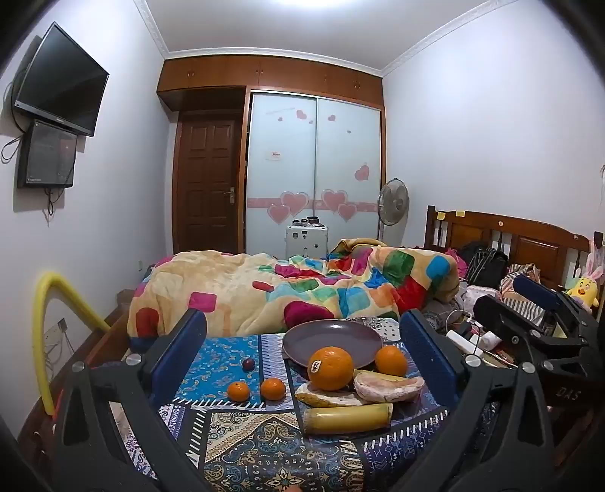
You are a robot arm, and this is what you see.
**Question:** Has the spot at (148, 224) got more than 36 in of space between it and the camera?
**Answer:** yes

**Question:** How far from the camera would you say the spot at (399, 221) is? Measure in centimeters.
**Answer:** Approximately 214.5 cm.

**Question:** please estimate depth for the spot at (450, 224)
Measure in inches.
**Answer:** It's roughly 59.3 in from the lens.

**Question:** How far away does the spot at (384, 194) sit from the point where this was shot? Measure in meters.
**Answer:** The depth is 1.903 m.

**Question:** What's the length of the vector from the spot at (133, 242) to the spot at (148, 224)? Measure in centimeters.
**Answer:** I get 40.0 cm.

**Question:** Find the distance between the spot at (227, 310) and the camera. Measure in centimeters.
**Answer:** It's roughly 65.8 cm from the lens.

